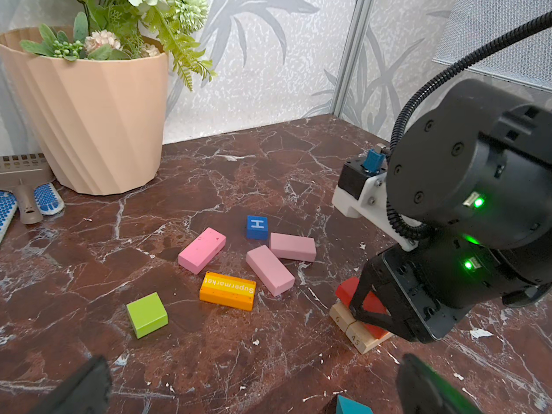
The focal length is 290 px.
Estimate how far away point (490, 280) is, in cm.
18.9
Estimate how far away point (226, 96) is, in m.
0.681
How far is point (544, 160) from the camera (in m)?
0.132
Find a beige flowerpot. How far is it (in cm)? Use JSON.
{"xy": [90, 123], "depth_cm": 35.9}
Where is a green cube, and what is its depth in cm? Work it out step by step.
Location: (147, 315)
Opposite edges: (140, 299), (154, 330)
Size in the image = √((154 − 140)² + (330 − 299)²) = 34 px
Physical size ≈ 3.2 cm
Depth = focal length × physical size / size in the image = 290 × 3.2 / 34 = 27.3 cm
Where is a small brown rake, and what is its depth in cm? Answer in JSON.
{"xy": [18, 173], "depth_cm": 41.1}
